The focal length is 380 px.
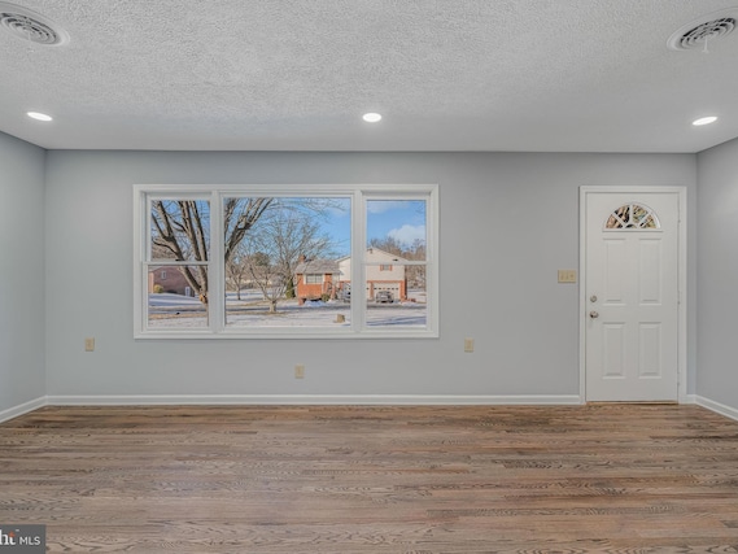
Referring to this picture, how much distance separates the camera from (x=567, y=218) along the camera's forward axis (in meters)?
3.59

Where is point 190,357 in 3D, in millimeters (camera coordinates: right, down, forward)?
(-1710, 770, 3599)

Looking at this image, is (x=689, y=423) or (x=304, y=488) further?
(x=689, y=423)

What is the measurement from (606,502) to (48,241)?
483cm

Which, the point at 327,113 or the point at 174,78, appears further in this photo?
the point at 327,113

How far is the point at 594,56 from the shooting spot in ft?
6.57

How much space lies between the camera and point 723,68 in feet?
6.94

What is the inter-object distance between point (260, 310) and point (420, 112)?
235 centimetres

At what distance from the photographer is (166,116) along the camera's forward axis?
2.77 meters

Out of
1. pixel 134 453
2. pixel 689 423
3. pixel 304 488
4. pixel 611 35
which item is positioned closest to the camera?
pixel 611 35

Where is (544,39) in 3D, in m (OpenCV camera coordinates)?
(0.87, -1.18, 1.86)

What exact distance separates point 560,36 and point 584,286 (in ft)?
7.95

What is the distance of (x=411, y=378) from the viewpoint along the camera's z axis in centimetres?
360

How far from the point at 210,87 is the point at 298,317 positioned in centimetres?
212

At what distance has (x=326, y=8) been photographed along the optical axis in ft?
5.44

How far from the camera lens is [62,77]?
2.23 metres

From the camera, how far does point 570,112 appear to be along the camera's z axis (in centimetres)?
269

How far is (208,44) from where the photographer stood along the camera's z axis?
1919mm

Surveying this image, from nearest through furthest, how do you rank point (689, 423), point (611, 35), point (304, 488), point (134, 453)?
1. point (611, 35)
2. point (304, 488)
3. point (134, 453)
4. point (689, 423)

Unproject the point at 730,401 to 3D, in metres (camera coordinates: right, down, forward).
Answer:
(3.18, 1.09, 3.28)

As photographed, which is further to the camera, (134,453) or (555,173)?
(555,173)

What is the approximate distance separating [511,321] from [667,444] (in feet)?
4.69

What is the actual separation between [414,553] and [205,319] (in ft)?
9.33
